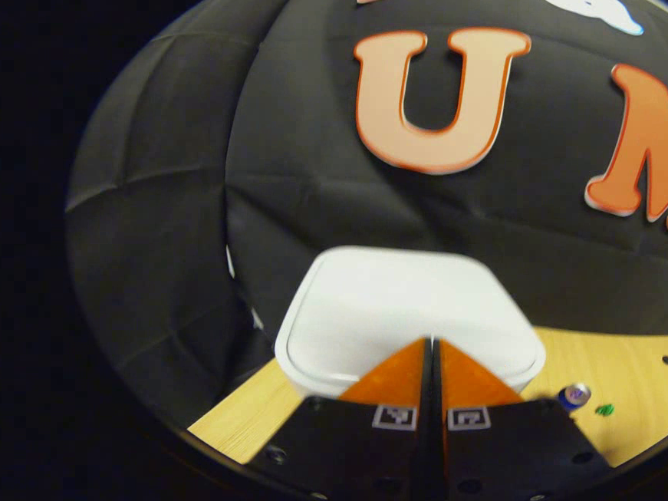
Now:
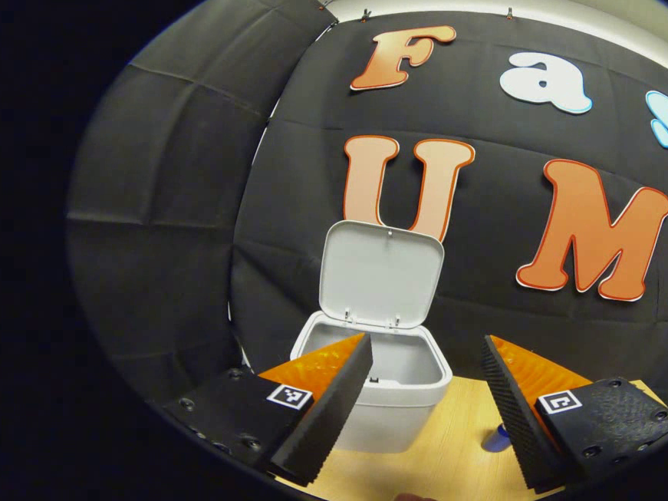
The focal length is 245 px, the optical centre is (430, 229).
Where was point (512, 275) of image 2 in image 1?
[581, 190]
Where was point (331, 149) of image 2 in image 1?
[338, 58]
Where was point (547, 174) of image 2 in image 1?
[617, 78]
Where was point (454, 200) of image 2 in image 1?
[507, 94]
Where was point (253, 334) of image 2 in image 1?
[261, 289]
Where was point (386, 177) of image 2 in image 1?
[412, 73]
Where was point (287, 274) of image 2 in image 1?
[289, 204]
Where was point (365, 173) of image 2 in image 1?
[383, 73]
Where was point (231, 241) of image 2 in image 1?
[223, 180]
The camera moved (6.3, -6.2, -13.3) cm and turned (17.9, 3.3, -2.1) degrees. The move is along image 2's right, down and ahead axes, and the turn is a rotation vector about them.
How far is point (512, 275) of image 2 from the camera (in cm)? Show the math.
In image 1: (581, 190)
Lens distortion: too large to triangulate
Estimated depth ≈ 53.4 cm
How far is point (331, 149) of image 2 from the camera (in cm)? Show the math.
In image 1: (338, 58)
Lens distortion: too large to triangulate
Estimated depth ≈ 66.0 cm
